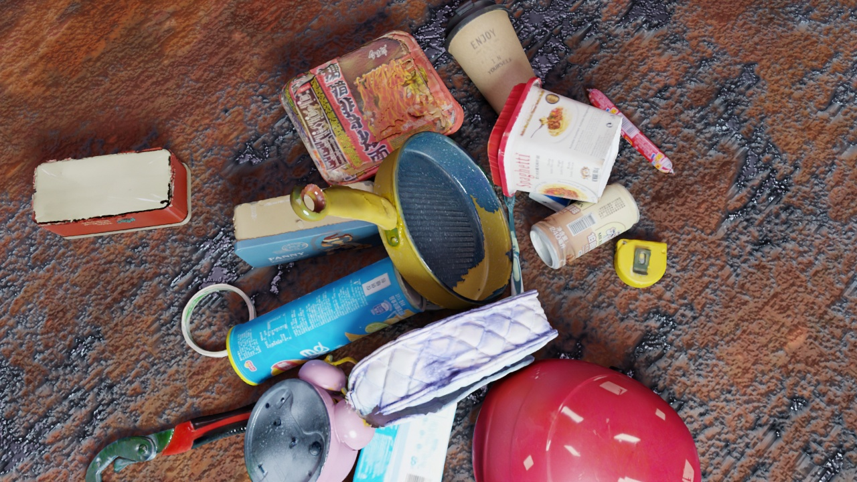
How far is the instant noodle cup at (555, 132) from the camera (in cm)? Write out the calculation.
Opposite edges: (488, 140), (619, 140)
Physical size ≈ 14.7 cm
Apparent size = 619 - 488 = 131 px
Focal length ≈ 610 px
Depth = focal length · physical size / apparent size = 610 · 14.7 / 131 = 68.5 cm
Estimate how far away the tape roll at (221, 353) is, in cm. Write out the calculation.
Opposite edges: (239, 288), (193, 350)
Physical size ≈ 9.0 cm
Apparent size = √((239 - 193)² + (350 - 288)²) = 77 px
Depth = focal length · physical size / apparent size = 610 · 9.0 / 77 = 71.3 cm
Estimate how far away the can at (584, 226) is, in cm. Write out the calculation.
Opposite edges: (535, 251), (633, 196)
Physical size ≈ 13.0 cm
Apparent size = √((633 - 535)² + (251 - 196)²) = 112 px
Depth = focal length · physical size / apparent size = 610 · 13.0 / 112 = 70.8 cm
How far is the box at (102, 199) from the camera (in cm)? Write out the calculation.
Opposite edges: (32, 203), (190, 185)
Physical size ≈ 19.3 cm
Apparent size = √((190 - 32)² + (203 - 185)²) = 159 px
Depth = focal length · physical size / apparent size = 610 · 19.3 / 159 = 74.0 cm
